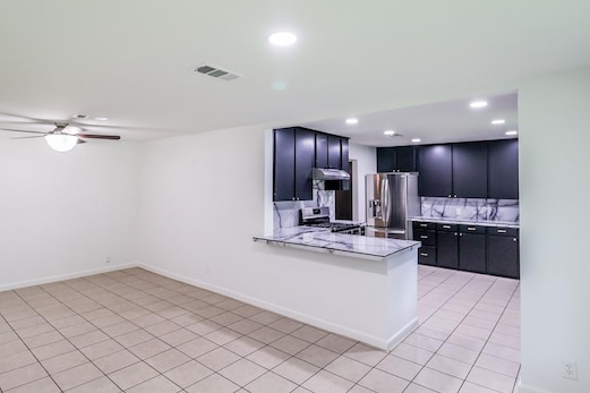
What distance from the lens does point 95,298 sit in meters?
4.94

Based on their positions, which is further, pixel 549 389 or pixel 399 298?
pixel 399 298

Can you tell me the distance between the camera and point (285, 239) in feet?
14.5

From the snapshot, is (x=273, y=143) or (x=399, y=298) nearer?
(x=399, y=298)

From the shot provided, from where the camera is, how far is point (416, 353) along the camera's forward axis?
3.56 meters

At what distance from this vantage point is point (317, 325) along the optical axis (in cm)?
414

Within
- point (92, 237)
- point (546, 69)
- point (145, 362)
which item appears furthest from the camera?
point (92, 237)

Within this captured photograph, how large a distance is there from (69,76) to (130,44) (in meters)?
0.92

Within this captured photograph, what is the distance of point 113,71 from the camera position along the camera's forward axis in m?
2.42

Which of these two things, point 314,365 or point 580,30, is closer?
point 580,30

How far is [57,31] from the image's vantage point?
1.73 meters

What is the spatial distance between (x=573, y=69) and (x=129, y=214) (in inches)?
266

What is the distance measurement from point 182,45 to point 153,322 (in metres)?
3.39

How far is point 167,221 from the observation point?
6145mm

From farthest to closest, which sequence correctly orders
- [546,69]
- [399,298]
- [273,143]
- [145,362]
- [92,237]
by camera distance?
1. [92,237]
2. [273,143]
3. [399,298]
4. [145,362]
5. [546,69]

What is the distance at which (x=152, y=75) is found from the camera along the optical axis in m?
2.51

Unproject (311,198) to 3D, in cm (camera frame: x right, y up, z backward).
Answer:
(24, -3, -529)

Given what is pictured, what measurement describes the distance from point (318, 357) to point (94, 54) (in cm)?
312

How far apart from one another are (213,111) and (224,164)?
1392 mm

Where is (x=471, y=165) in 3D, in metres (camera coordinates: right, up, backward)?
(3.28, 0.59, -6.78)

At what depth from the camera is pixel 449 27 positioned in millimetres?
1820

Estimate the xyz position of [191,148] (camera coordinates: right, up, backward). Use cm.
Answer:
(-170, 79, -562)

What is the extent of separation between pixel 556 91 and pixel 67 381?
4451 mm
